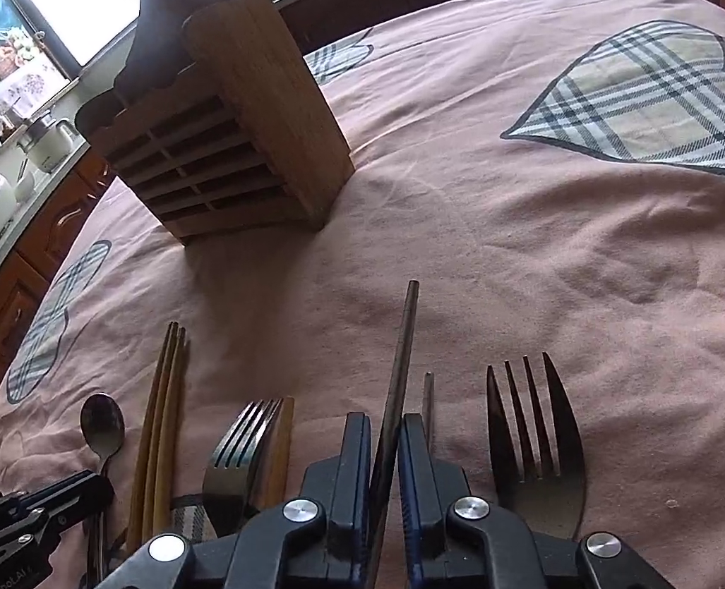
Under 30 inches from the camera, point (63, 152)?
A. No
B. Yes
A. No
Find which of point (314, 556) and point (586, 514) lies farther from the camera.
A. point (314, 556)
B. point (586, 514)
B. point (586, 514)
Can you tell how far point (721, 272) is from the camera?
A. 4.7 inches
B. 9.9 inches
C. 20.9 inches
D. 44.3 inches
A. 4.7 inches
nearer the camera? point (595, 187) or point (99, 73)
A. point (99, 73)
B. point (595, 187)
B. point (595, 187)
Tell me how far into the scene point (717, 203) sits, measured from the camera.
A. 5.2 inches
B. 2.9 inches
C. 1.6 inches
A. 5.2 inches
